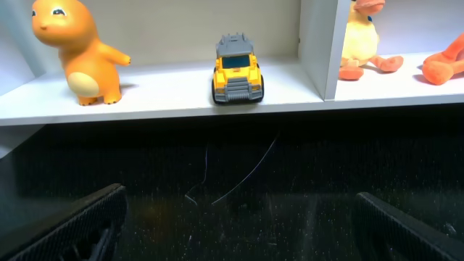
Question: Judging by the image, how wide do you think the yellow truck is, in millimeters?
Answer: 53 mm.

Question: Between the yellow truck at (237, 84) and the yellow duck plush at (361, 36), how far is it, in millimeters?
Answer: 196 mm.

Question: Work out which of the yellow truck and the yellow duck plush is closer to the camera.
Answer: The yellow truck.

